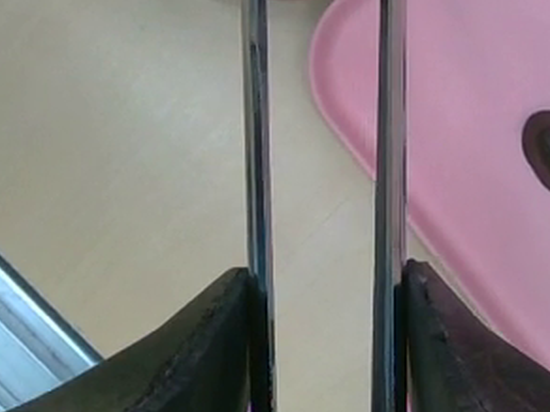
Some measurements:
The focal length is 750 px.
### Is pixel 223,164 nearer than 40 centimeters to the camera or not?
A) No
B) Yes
B

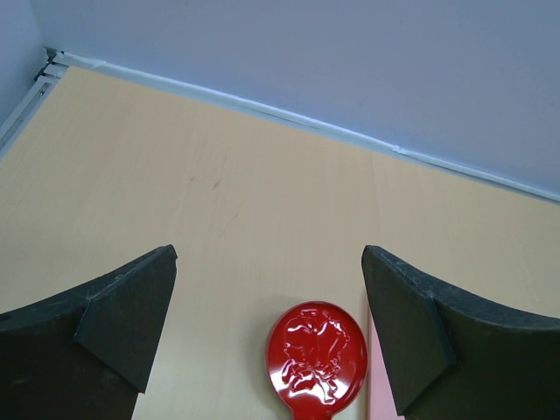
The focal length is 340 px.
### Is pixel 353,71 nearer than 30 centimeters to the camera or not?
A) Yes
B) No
B

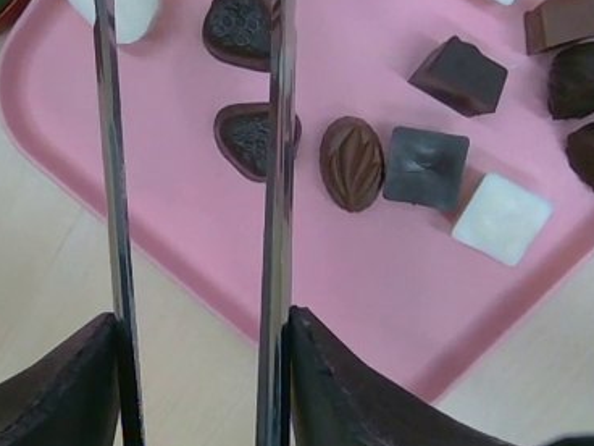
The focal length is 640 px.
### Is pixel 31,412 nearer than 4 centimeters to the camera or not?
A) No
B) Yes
A

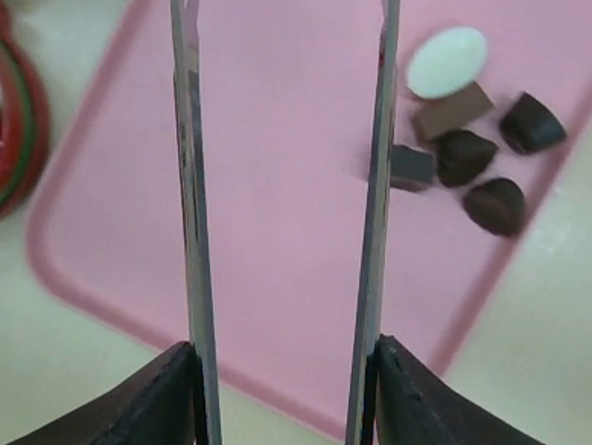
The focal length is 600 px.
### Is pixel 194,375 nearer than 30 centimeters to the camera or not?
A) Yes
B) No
A

